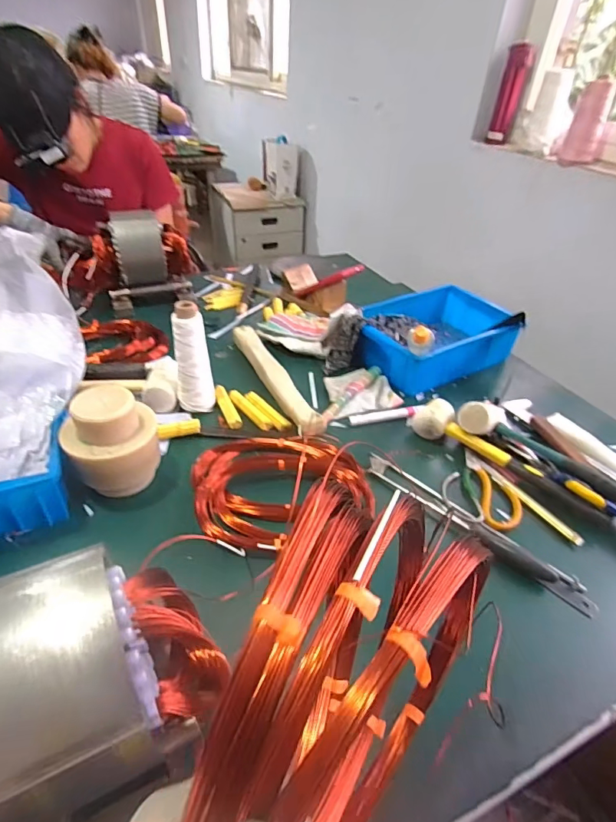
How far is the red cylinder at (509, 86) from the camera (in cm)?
126.5
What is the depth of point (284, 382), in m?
0.767
